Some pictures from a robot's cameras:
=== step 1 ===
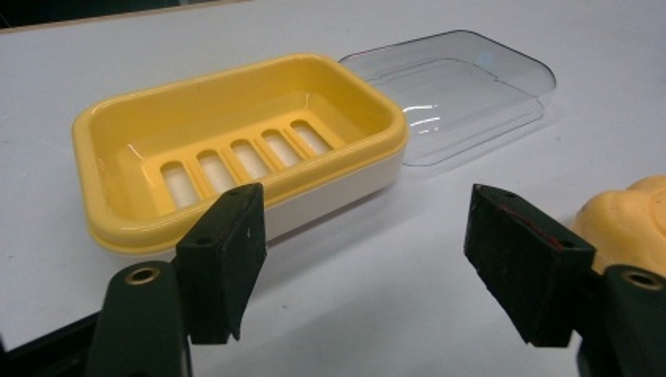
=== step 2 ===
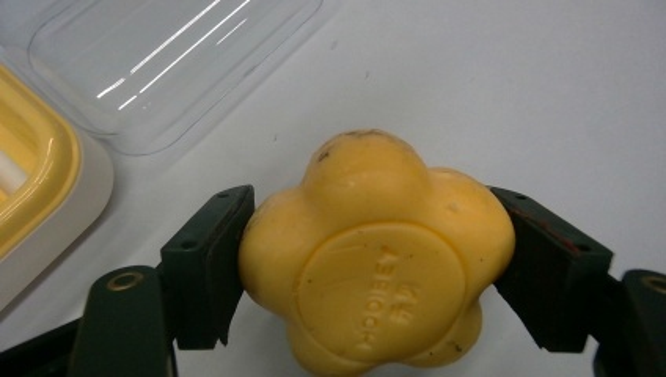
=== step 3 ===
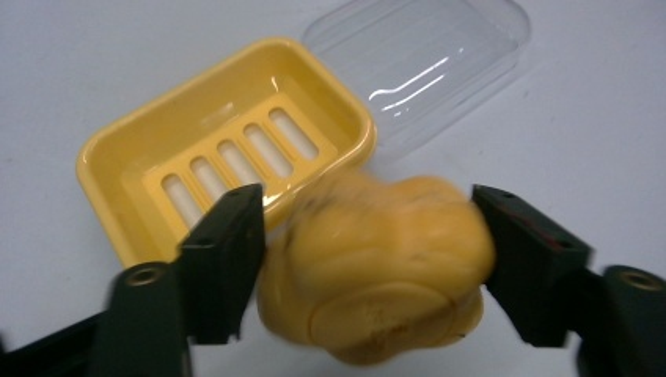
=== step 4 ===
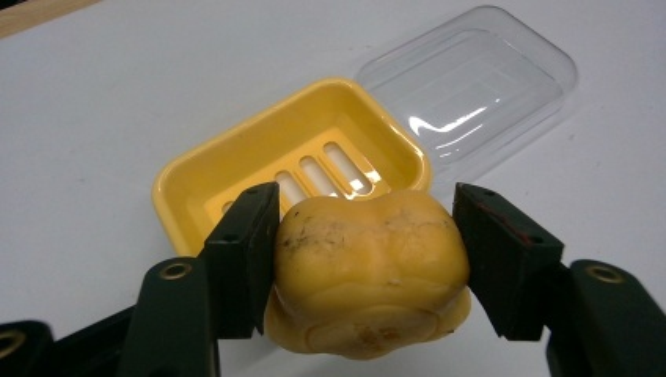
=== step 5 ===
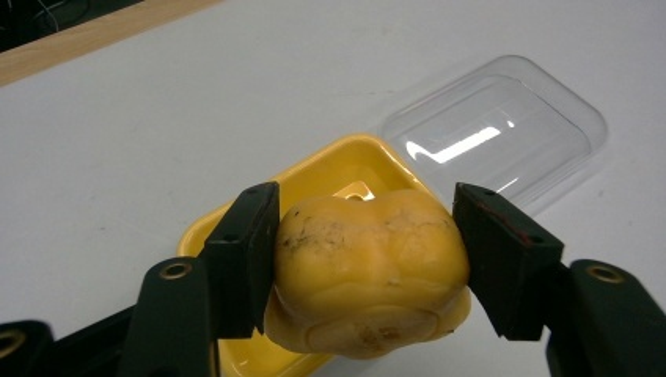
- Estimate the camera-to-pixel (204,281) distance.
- 64 mm.
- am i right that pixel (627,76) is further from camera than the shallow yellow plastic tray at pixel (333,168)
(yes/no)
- Yes.
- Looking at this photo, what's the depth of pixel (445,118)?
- 244 mm.
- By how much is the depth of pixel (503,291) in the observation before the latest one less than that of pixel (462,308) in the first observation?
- 53 mm.
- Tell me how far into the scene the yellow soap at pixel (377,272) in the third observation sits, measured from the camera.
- 72 mm.
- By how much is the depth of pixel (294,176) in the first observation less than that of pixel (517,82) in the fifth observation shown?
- 133 mm.
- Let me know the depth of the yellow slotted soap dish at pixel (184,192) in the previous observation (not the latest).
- 185 mm.
